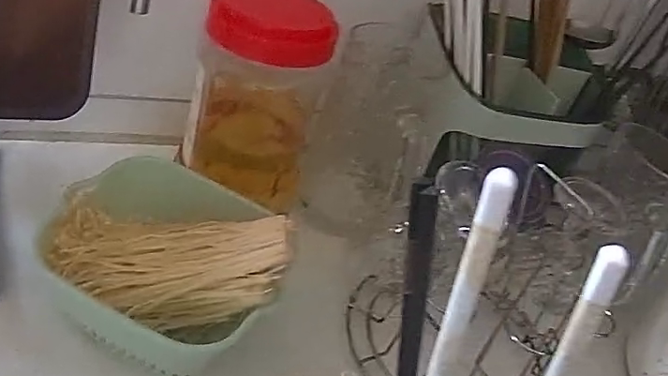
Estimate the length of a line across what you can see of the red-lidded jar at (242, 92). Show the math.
Physical size ≈ 8.5 cm
Edge pixels: (195, 84), (317, 106)
Size in the image = √((317 - 195)² + (106 - 84)²) = 124 px
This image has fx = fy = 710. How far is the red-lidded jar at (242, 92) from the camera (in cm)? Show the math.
Depth = focal length · physical size / size in the image = 710 · 8.5 / 124 = 48.7 cm
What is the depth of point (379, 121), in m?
0.503
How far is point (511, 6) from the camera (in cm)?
58.7
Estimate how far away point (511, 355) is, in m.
0.524
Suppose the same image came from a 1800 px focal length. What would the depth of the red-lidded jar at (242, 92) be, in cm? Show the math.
Depth = focal length · physical size / size in the image = 1800 · 8.5 / 124 = 123.4 cm
